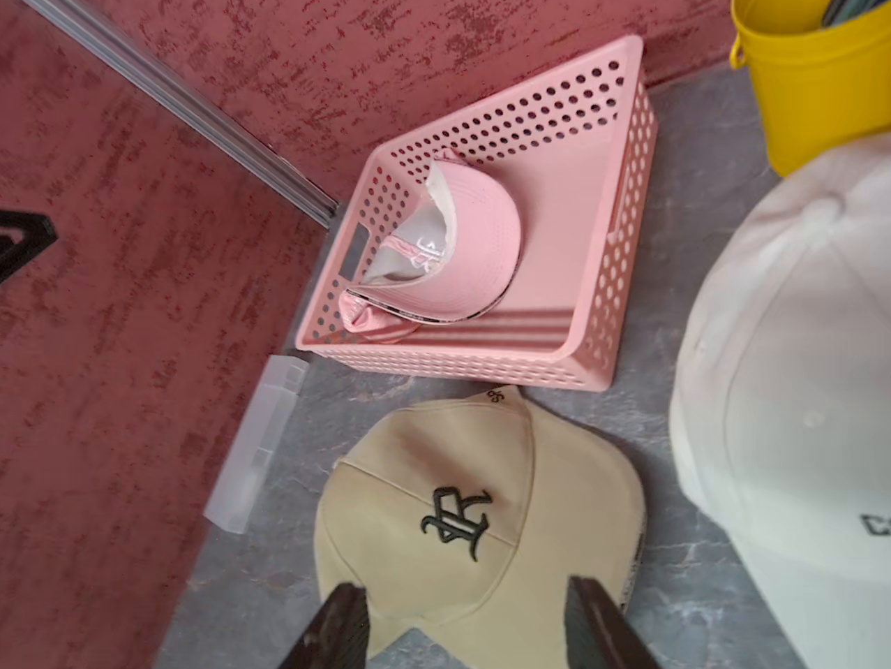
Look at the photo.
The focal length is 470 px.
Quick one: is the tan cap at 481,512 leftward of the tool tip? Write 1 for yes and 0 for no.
0

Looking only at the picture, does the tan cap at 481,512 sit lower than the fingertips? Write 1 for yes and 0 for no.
0

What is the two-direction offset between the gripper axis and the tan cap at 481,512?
right 1.2 centimeters, down 14.5 centimeters

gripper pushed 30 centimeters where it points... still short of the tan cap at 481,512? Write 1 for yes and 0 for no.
0

